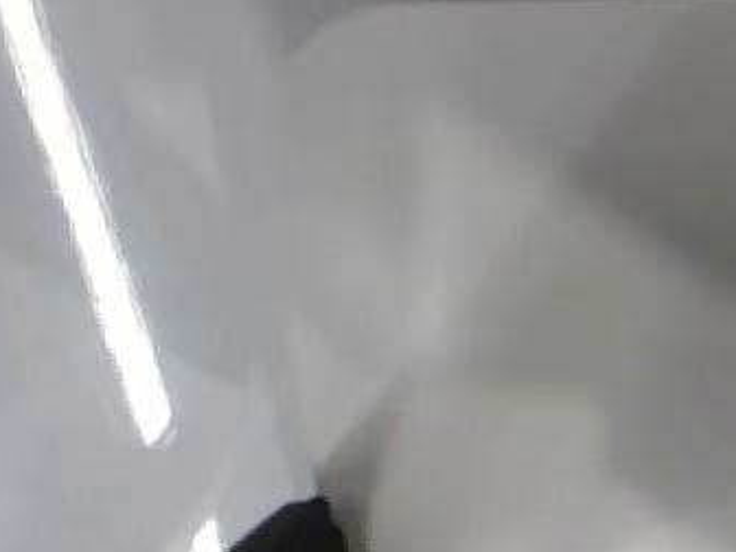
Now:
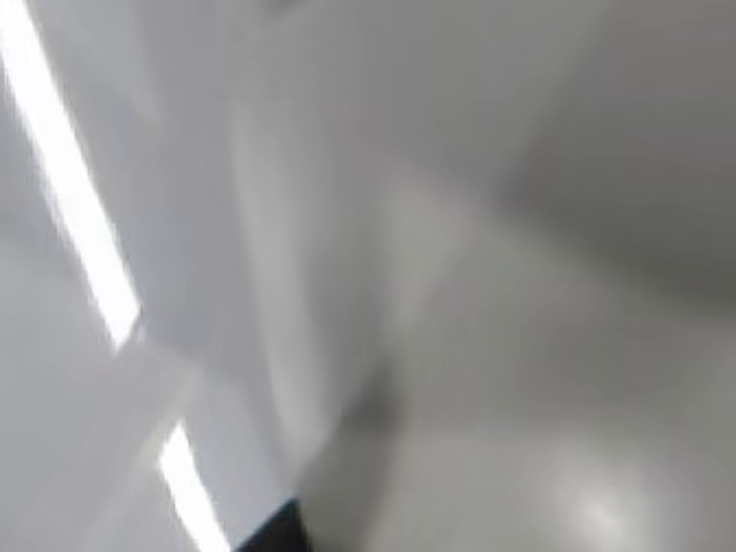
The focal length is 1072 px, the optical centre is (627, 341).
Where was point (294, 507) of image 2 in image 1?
on the gripper
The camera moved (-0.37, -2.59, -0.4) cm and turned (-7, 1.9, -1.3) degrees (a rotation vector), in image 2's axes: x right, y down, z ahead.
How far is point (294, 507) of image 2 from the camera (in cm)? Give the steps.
Match in image 1: it moves with the camera, so can't triangulate
Estimated depth: about 11.3 cm
